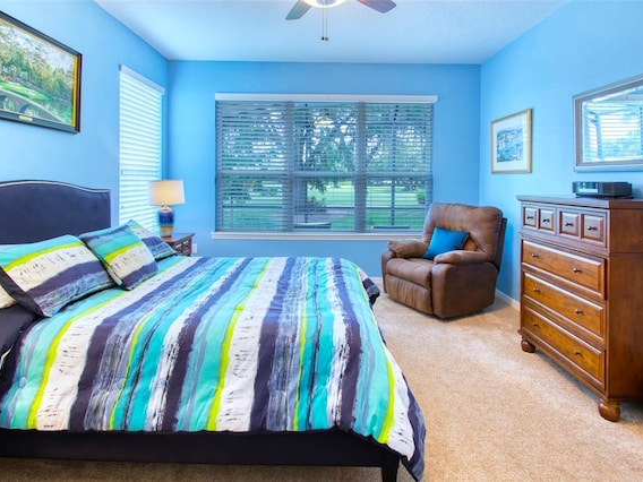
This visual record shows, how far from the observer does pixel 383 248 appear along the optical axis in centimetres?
519

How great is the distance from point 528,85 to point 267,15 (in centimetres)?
251

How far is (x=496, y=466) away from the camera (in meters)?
1.89

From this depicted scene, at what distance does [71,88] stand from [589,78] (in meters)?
3.80

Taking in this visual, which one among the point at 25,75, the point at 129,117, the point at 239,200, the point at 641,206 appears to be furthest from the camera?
the point at 239,200

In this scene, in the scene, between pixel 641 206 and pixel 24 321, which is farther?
pixel 641 206

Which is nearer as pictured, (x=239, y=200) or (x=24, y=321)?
(x=24, y=321)

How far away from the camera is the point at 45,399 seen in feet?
5.43

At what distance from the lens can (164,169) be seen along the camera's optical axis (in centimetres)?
503

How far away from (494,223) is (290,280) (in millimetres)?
2499

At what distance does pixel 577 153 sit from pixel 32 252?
11.8 feet

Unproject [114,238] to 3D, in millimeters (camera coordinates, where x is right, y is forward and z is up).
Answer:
(-1239, 2577, 17)

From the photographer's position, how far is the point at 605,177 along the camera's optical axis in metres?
3.01

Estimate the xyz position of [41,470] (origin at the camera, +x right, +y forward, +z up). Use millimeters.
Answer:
(-1214, 1864, -993)

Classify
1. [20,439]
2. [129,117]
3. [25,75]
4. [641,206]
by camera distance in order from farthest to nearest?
[129,117]
[25,75]
[641,206]
[20,439]

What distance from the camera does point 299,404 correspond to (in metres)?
1.63

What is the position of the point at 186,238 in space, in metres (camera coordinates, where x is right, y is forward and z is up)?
(-1.35, 4.27, 0.03)

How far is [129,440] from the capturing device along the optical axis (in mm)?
1704

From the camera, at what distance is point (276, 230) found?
5.19m

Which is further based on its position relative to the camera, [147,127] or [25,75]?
[147,127]

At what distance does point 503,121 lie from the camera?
4.57 meters

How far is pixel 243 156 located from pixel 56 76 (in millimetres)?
2356

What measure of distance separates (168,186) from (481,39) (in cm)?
338
